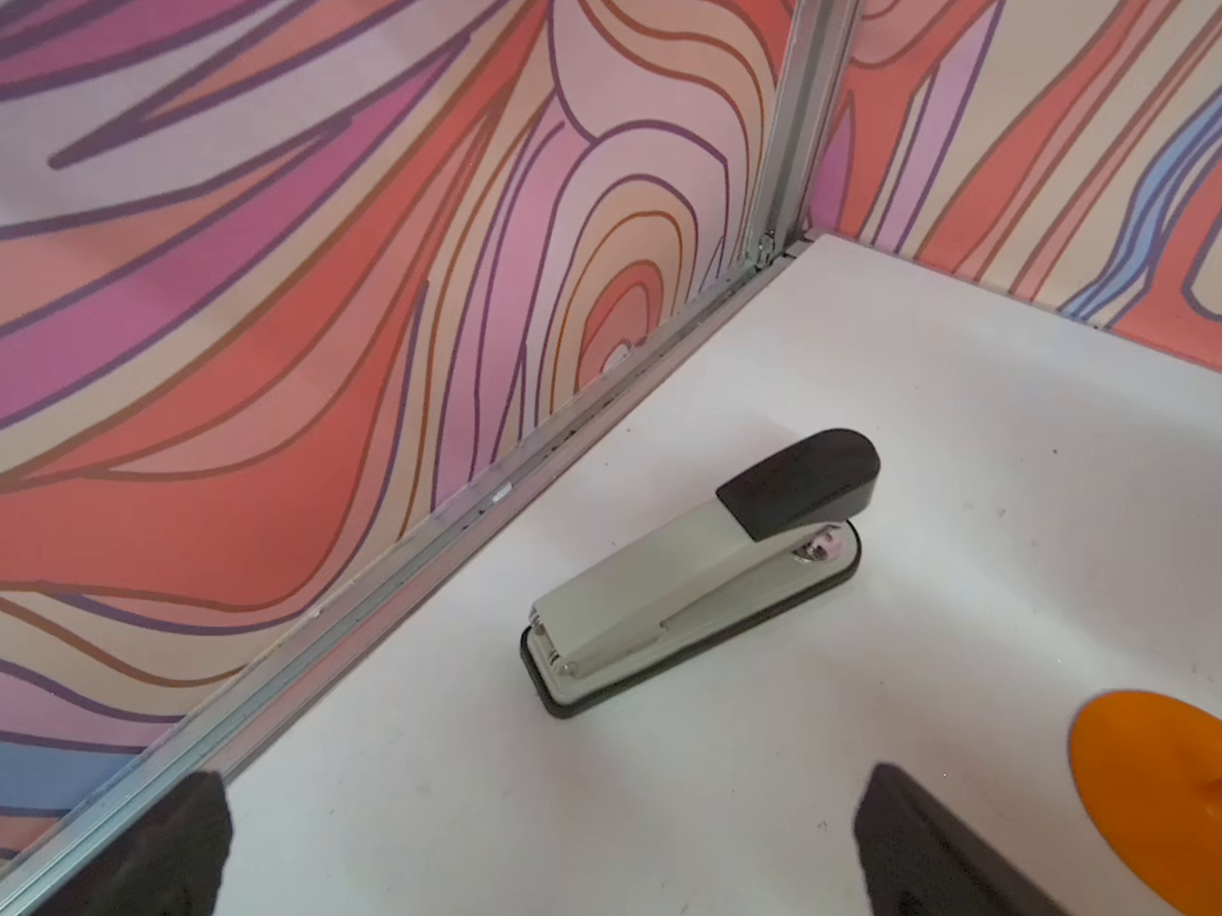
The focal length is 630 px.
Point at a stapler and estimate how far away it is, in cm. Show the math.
Position in the image: (761, 545)
Endpoints: (524, 659), (873, 485)
Span in pixels = √((873 − 524)² + (659 − 485)²) = 390 px
Real span ≈ 14.8 cm
Distance = focal length × real span / span in pixels = 630 × 14.8 / 390 = 23.9 cm
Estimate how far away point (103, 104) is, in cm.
16.8
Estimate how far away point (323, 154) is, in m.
0.222
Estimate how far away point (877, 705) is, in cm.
24.1
